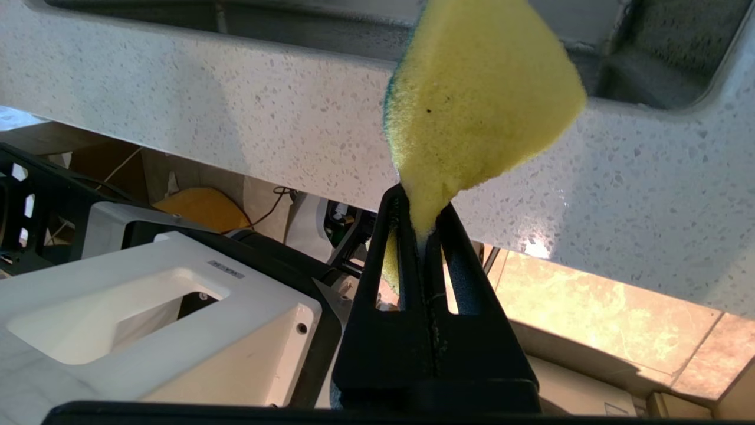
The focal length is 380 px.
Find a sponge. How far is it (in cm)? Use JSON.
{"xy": [478, 101], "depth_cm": 9.9}
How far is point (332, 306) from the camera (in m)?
0.412
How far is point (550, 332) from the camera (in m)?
1.275
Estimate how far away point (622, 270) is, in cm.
24.1
